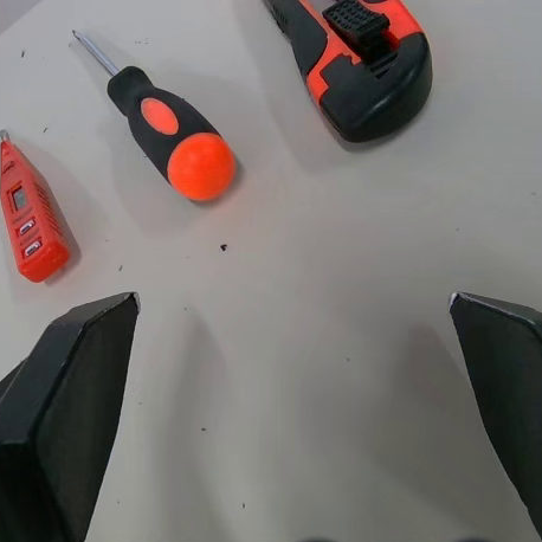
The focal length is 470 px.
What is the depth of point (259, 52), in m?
0.179
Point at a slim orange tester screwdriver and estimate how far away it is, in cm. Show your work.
Location: (37, 239)
Edge pixels: (3, 211), (49, 196)
Apparent size = sqrt((49 - 3)**2 + (211 - 196)**2) = 48 px
Actual size ~ 1.8 cm
Depth = focal length * actual size / apparent size = 470 * 1.8 / 48 = 17.6 cm
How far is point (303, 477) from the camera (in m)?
0.103
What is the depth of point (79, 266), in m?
0.164
